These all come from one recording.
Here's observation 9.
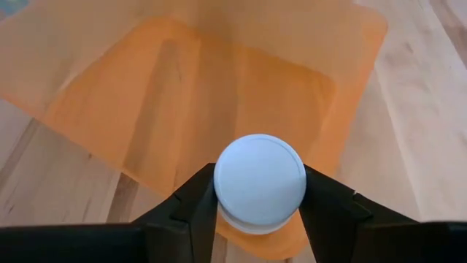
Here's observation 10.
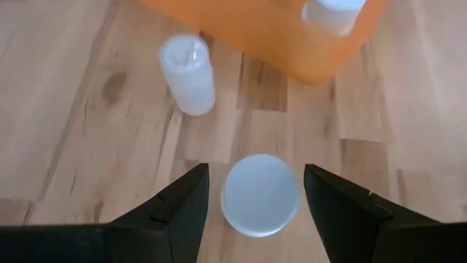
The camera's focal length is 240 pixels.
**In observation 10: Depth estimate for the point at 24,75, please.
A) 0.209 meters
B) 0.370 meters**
A

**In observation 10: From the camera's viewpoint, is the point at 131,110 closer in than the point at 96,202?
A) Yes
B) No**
B

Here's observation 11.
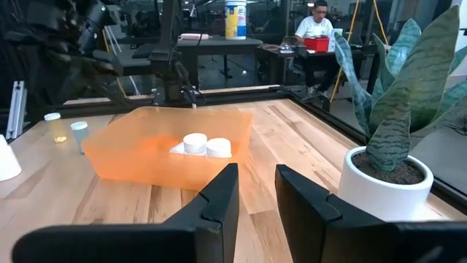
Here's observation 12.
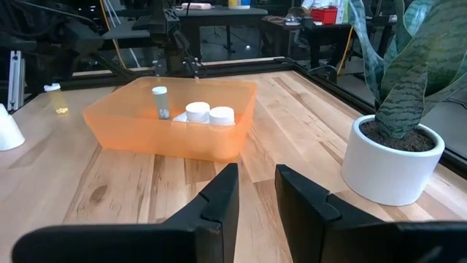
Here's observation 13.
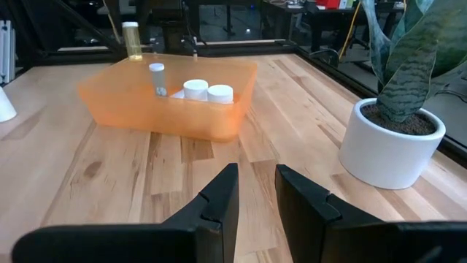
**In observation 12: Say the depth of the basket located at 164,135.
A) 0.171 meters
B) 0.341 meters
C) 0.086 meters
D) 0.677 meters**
B

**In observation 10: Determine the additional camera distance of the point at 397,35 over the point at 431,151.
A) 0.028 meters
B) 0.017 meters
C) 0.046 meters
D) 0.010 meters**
C

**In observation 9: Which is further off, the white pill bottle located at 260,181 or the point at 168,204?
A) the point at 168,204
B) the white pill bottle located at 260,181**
B

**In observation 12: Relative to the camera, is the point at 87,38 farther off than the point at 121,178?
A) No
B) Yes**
B

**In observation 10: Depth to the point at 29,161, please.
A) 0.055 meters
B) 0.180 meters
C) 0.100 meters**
B

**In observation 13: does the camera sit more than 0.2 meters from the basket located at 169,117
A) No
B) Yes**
B

